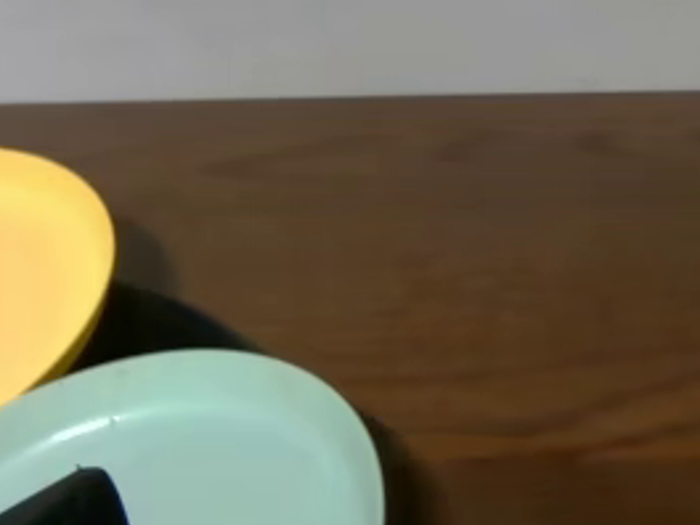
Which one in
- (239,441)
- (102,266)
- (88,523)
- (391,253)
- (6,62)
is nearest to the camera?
(88,523)

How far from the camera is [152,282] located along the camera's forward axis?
45.1 cm

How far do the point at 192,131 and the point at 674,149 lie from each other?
1.045 ft

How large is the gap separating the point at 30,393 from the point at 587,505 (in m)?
0.203

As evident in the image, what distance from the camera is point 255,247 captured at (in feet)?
1.546

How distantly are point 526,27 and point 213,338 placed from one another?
12.82 inches

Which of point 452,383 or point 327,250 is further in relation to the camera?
point 327,250

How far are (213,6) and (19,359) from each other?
1.002 ft

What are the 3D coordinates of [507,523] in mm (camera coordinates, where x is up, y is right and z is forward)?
(-93, 57, 305)

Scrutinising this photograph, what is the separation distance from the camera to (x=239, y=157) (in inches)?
22.05

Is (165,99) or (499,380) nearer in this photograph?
(499,380)

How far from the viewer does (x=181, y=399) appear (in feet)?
1.081

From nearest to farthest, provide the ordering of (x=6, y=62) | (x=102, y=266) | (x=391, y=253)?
(x=102, y=266) < (x=391, y=253) < (x=6, y=62)

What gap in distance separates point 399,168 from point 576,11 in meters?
0.174

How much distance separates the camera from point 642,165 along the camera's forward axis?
51.2cm

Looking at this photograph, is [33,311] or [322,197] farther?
[322,197]

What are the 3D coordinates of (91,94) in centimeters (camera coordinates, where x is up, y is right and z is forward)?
(11.8, -17.4, 63.8)

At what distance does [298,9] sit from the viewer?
58.9 centimetres

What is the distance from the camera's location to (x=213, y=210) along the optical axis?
1.665 ft

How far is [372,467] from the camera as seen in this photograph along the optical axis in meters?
0.270

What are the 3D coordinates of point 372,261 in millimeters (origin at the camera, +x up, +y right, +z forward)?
(1, 13, 450)

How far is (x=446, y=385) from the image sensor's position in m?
0.368

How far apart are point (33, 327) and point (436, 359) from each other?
6.52 inches
